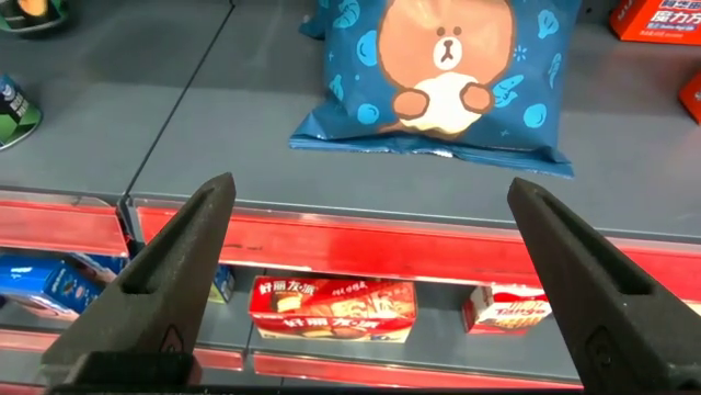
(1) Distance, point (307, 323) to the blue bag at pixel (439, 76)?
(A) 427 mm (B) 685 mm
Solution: (A) 427 mm
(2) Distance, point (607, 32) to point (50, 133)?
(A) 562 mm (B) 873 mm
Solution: (A) 562 mm
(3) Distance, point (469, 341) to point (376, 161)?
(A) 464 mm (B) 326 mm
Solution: (A) 464 mm
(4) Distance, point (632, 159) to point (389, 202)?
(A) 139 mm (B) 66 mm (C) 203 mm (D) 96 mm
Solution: (C) 203 mm
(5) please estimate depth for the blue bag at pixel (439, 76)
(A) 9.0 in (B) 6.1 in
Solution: (A) 9.0 in
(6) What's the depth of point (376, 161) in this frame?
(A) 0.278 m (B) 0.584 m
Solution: (A) 0.278 m
